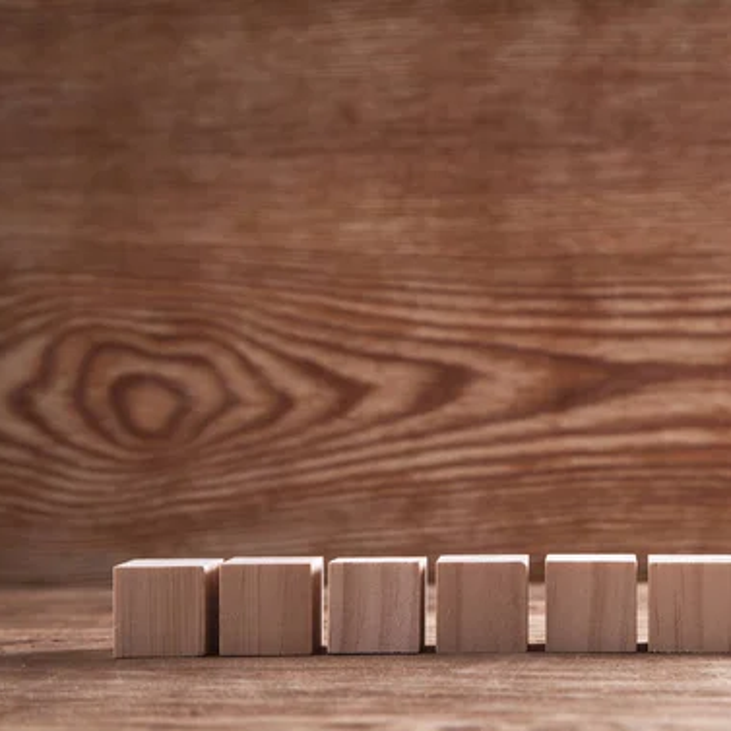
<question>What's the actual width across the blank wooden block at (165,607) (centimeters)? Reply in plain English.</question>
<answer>Side to side, the width of the blank wooden block at (165,607) is about 3.2 cm.</answer>
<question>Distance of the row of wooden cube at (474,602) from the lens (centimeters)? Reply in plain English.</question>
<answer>The row of wooden cube at (474,602) lies at roughly 61.4 cm from the camera.</answer>
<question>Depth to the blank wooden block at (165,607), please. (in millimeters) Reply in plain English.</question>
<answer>The camera is separated from the blank wooden block at (165,607) by 610 mm.</answer>
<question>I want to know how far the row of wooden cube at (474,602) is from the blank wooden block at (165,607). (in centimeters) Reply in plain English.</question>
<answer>A straight line from the row of wooden cube at (474,602) to the blank wooden block at (165,607) would be 9.5 cm long.</answer>
